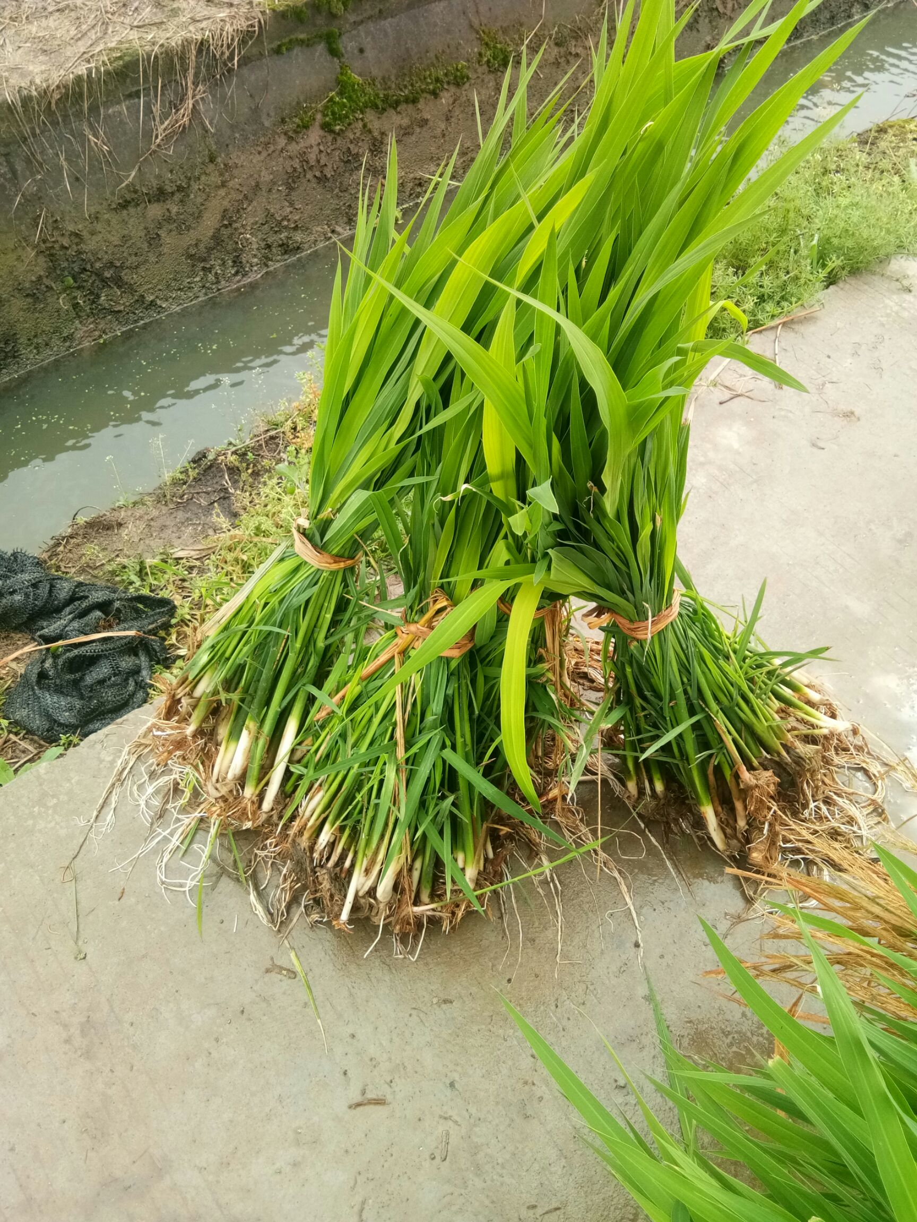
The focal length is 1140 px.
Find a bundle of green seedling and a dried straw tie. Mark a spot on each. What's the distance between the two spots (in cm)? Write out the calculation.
Bundle of green seedling: at (362, 506), depth ≈ 76.4 cm
Dried straw tie: at (406, 643), depth ≈ 78.3 cm
Offset in the image plane ≈ 9.7 cm
Depth offset = 78.3 − 76.4 = 1.9 cm
Distance = √(offset in the image plane² + depth offset²) = √(9.7² + 1.9²) = 9.9 cm
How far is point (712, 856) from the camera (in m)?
0.896
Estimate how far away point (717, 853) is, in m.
0.897
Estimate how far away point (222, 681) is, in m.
0.874
